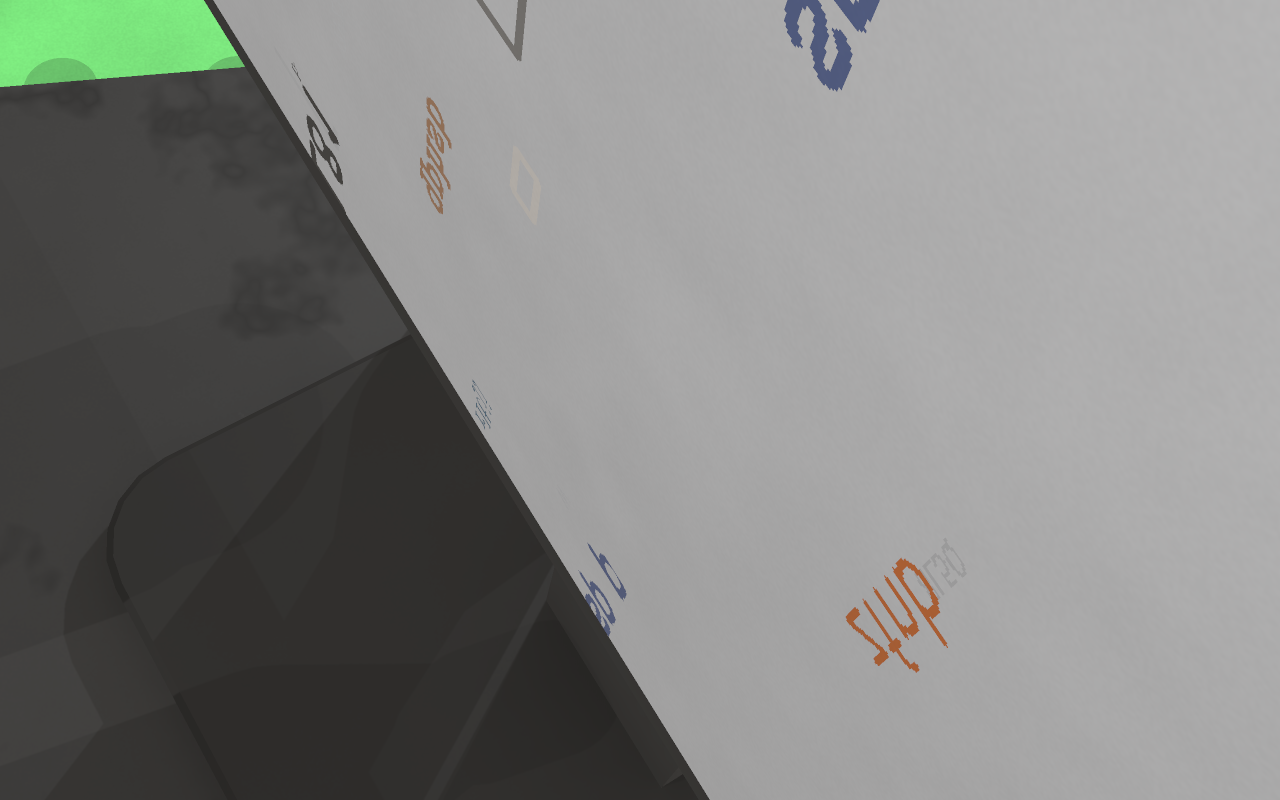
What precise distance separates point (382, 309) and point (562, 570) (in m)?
0.141

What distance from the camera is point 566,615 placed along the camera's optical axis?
39.4cm

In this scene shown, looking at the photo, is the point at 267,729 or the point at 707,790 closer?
the point at 707,790

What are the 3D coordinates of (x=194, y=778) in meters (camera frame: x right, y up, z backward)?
(-0.109, -0.092, -0.390)

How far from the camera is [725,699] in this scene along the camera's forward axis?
0.265 meters

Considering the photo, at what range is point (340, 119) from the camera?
0.309 meters

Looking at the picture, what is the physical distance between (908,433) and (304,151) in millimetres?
230

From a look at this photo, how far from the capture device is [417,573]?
0.406 metres

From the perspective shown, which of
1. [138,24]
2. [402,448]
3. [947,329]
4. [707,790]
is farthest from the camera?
[138,24]

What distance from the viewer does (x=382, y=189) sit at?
0.306 m

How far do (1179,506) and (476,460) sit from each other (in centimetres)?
30.7

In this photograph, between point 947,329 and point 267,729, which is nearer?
point 947,329

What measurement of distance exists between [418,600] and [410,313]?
96 millimetres

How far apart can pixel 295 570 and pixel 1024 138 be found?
0.312m

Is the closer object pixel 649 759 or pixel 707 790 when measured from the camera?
pixel 707 790

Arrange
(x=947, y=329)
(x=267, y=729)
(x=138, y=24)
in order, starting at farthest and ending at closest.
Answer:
(x=138, y=24) → (x=267, y=729) → (x=947, y=329)

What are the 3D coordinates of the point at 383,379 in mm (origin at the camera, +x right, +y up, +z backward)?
(-68, 5, -425)

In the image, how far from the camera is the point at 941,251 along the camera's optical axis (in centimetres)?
13.7

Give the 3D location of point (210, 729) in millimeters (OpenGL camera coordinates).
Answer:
(-104, -79, -385)

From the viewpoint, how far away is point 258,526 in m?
0.405

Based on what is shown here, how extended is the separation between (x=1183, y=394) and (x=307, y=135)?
10.18 inches

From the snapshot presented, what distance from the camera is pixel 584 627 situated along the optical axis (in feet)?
1.255

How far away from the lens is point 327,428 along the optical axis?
41.8cm
